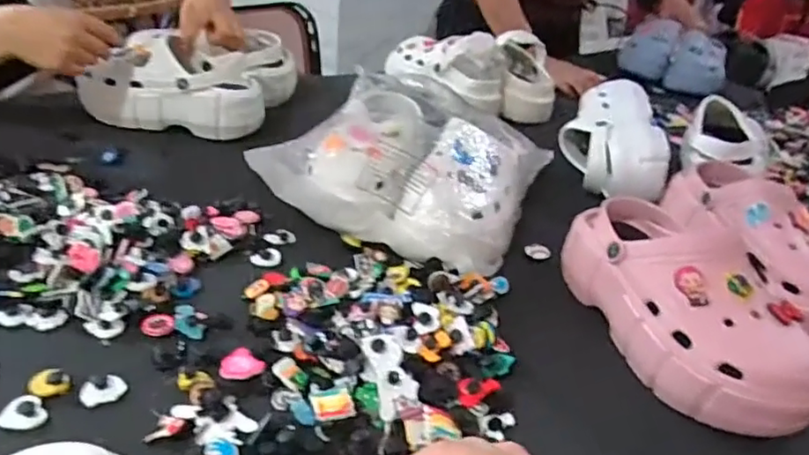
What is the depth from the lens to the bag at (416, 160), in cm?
70.3
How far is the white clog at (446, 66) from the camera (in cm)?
104.5
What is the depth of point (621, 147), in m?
0.779
